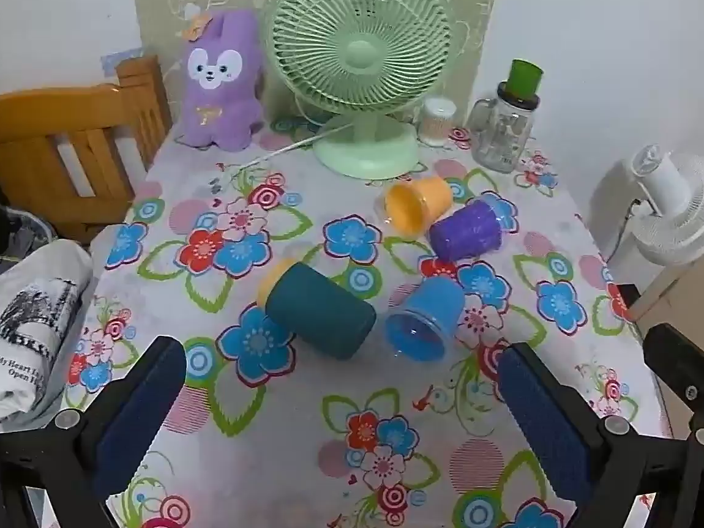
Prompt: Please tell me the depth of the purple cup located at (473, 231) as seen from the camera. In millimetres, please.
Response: 430 millimetres.

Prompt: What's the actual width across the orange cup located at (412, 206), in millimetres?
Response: 68 millimetres.

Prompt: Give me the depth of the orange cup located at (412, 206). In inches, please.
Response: 18.8 inches.

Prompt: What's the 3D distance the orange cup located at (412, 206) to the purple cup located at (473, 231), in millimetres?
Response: 88 millimetres.

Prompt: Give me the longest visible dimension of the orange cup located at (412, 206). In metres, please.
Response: 0.096 metres.

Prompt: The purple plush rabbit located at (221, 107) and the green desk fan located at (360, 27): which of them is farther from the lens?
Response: The purple plush rabbit.

